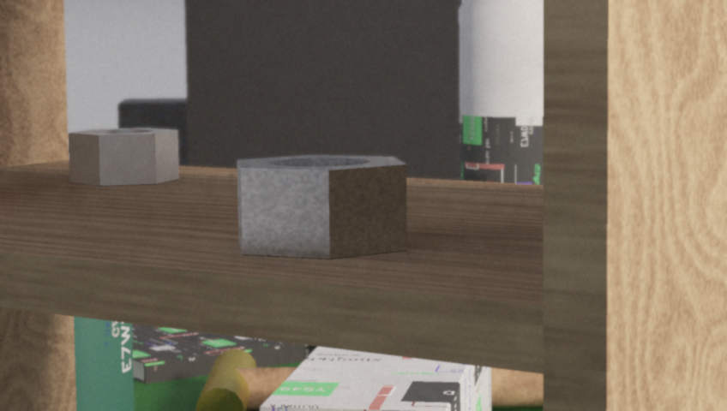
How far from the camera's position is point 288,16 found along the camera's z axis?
10.901 ft

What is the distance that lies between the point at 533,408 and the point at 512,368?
0.662 m

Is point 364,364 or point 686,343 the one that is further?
point 364,364

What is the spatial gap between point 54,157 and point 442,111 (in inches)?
107.26

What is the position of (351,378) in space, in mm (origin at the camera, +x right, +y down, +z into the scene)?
(-5, 74, 726)

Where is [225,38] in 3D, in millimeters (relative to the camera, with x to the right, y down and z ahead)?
(-270, -327, 3318)

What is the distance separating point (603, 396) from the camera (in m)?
0.314

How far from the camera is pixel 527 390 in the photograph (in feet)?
3.174

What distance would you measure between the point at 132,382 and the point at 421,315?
1.954ft

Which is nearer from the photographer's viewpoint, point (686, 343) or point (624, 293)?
point (624, 293)

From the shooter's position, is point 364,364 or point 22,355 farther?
point 364,364

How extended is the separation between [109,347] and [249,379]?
110mm

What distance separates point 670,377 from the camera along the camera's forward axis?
13.29 inches

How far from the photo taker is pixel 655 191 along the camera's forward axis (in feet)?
1.073

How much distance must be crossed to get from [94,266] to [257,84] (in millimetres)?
2962

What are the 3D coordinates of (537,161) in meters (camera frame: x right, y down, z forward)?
(0.125, -0.032, 1.214)

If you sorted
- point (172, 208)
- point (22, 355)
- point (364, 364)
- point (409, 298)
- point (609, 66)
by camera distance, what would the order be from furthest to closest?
point (364, 364)
point (22, 355)
point (172, 208)
point (409, 298)
point (609, 66)

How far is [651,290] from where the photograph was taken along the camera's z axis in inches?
12.90

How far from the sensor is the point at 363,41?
10.954 ft

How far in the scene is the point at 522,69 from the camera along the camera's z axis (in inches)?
47.49

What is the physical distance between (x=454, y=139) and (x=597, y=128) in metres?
3.070

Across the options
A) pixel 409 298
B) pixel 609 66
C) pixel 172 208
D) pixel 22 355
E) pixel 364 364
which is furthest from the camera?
pixel 364 364

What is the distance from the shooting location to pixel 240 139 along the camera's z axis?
3342 mm
